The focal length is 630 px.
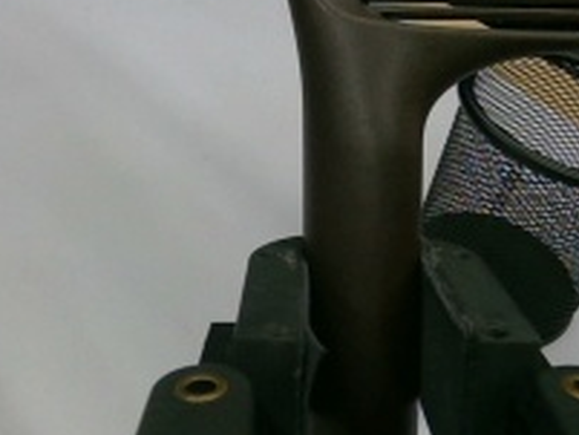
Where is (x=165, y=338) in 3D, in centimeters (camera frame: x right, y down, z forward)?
(-4.9, 4.8, 24.9)

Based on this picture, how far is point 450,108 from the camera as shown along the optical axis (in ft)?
1.313

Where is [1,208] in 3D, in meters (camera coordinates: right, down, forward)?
(-0.131, -0.004, 0.289)

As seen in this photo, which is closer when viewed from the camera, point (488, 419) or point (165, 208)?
point (488, 419)

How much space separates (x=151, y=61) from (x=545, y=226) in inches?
10.56

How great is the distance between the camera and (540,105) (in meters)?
0.262

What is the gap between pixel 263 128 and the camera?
36.0 cm

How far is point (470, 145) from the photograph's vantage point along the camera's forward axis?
226 millimetres

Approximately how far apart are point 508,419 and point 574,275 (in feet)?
0.616

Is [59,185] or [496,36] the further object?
[59,185]

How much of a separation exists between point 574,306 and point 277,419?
8.85 inches

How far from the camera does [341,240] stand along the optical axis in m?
0.076

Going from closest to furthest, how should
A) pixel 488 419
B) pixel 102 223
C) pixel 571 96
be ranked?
1. pixel 488 419
2. pixel 571 96
3. pixel 102 223

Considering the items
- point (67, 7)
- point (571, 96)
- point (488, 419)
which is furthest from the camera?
point (67, 7)

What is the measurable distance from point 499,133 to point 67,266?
0.599 ft

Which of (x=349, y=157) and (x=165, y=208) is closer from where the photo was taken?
(x=349, y=157)

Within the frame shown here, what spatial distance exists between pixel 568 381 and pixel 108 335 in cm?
21.1

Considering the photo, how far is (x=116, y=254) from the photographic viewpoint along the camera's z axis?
10.93 inches

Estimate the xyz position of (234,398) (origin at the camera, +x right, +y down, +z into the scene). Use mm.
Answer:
(-6, 19, 64)

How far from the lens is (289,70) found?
40.8cm

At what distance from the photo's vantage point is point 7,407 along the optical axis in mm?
220

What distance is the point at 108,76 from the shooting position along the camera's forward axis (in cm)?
37.7
